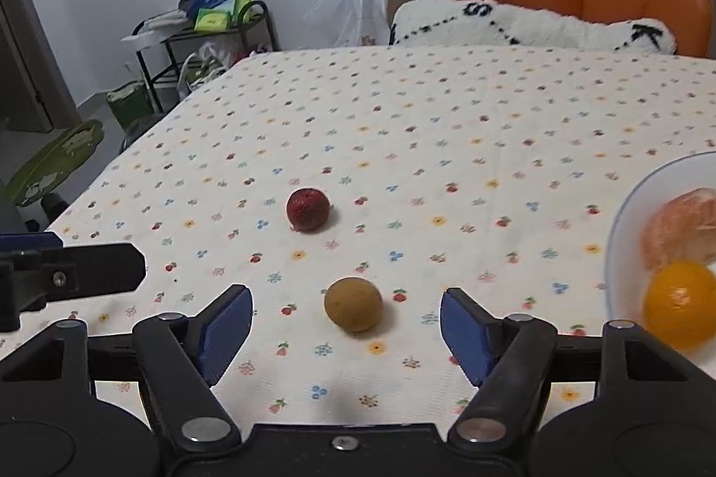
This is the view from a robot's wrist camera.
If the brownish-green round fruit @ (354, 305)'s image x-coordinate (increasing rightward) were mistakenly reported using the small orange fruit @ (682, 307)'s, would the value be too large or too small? Too large
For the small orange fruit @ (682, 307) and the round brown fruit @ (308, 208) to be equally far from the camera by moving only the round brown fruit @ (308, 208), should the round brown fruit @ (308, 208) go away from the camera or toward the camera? Toward the camera
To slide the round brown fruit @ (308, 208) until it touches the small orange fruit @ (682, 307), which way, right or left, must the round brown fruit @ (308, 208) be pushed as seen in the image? Right
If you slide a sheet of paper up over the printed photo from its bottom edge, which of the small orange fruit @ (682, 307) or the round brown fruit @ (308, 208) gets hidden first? The small orange fruit
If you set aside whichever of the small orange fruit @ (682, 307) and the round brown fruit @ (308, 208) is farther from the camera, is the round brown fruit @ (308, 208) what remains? No
